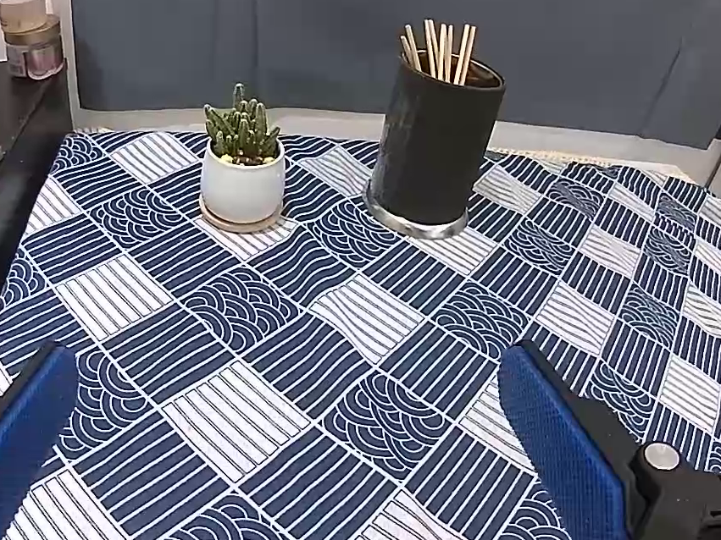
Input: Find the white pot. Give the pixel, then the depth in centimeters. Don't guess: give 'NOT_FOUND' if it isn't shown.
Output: (244,177), 45.0 centimeters
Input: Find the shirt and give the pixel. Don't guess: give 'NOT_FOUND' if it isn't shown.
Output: NOT_FOUND
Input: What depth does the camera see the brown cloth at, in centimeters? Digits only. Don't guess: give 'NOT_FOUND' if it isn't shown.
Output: NOT_FOUND
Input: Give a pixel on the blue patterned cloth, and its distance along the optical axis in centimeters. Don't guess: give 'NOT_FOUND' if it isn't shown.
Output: (371,368), 37.6 centimeters
